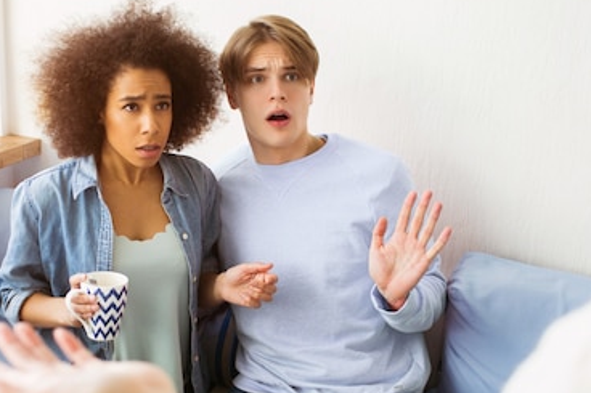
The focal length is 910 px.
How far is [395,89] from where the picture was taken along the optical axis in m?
2.21

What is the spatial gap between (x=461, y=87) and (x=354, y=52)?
0.92ft

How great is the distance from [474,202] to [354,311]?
436 millimetres

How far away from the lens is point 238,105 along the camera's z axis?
6.71 feet

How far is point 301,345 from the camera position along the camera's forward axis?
1.98 m

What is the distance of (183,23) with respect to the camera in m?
2.09

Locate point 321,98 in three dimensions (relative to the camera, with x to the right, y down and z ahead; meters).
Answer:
(0.07, -0.25, 2.30)

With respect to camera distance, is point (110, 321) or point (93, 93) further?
point (93, 93)

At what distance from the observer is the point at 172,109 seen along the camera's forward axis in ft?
6.65

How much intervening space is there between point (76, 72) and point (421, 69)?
804mm

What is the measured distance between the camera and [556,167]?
2092 mm

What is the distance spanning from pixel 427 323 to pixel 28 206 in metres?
0.89

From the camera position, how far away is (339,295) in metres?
1.97

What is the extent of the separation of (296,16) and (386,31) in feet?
0.78

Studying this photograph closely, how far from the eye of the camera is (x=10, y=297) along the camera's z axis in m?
1.88

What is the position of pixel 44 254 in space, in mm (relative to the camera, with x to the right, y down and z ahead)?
(-542, 124, 1923)

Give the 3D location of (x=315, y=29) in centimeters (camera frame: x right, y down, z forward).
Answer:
(5, -41, 227)

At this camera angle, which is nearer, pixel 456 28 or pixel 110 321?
pixel 110 321

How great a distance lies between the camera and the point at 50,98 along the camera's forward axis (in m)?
1.93

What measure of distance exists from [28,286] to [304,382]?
0.63 m
